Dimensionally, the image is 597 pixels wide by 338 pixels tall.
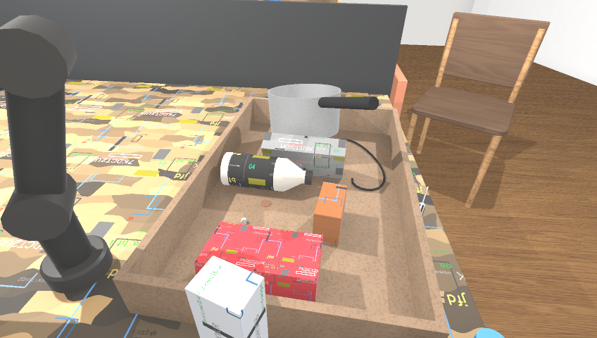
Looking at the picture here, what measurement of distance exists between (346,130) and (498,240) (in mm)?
1095

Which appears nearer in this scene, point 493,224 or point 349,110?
point 349,110

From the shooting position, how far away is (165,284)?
0.384 m

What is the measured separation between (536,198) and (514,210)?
199mm

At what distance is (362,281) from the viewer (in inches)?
18.76

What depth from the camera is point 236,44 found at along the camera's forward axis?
1.051 meters

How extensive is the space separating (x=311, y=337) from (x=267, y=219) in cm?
23.5

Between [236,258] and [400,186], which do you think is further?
[400,186]

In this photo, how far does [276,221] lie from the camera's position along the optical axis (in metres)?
0.577

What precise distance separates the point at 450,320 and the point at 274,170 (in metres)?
0.372

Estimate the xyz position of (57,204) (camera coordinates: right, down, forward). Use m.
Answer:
(-0.293, 0.043, 0.381)

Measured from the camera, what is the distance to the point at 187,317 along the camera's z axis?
41.3cm

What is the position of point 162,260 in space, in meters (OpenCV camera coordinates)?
(-0.207, 0.141, 0.481)

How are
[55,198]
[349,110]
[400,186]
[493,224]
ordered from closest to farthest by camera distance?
[55,198] < [400,186] < [349,110] < [493,224]

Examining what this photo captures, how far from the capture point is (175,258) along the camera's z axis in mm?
505

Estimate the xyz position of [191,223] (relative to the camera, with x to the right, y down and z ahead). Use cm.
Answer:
(-19.2, 9.8, 56.7)

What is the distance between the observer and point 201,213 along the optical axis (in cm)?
59.2

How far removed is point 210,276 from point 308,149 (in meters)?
0.395

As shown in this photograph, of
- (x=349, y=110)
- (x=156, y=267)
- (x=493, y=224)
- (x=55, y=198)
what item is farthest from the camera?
(x=493, y=224)

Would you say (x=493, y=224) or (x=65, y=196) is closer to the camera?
(x=65, y=196)

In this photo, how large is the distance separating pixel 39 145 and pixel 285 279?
321 mm

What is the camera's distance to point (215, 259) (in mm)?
274

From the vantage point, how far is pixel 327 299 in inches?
17.74
